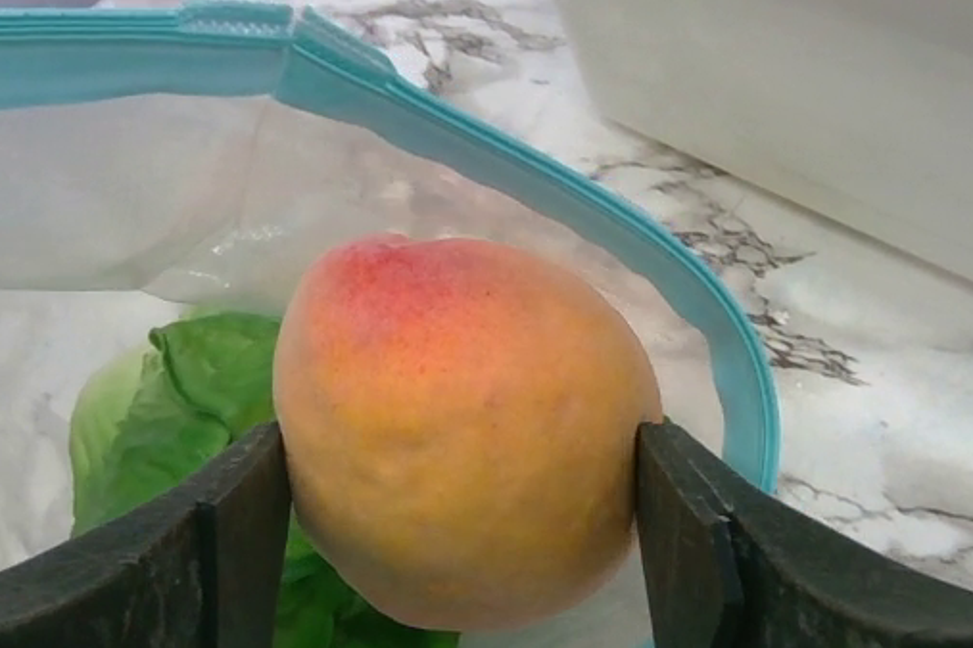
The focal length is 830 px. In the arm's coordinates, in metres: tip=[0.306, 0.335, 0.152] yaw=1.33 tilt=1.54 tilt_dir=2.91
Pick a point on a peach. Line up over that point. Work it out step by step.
Peach: pixel (463, 372)
Spot straight below the gripper: (468, 441)
Error right in the picture ≈ 0.006 m
Error up in the picture ≈ -0.005 m (measured parallel to the ground, though from here the point appears above the landing spot)
Picture right, in the arm's axes = (cos(yaw), sin(yaw)) = (cos(1.33), sin(1.33)) = (0.238, 0.971)
Picture up, in the arm's axes = (-sin(yaw), cos(yaw)) = (-0.971, 0.238)
Move = error right × picture right + error up × picture up = 0.006 × (0.238, 0.971) + (-0.005) × (-0.971, 0.238) = (0.006, 0.005) m
Goal = tip + move = (0.306, 0.335) + (0.006, 0.005) = (0.312, 0.340) m
Length of the move = √(0.006² + 0.005²) = 0.008 m
Lined up already (within 0.02 m)? 0.008 < 0.02, so yes
